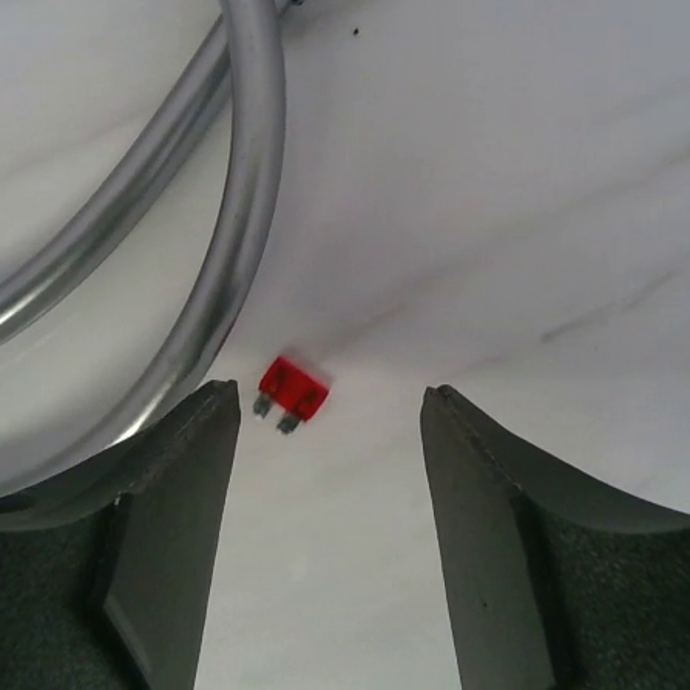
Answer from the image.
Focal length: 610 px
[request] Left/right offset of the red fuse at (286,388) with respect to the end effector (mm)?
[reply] 10 mm to the left or so.
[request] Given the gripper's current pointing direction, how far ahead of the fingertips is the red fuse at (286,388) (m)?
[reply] 0.018 m more.
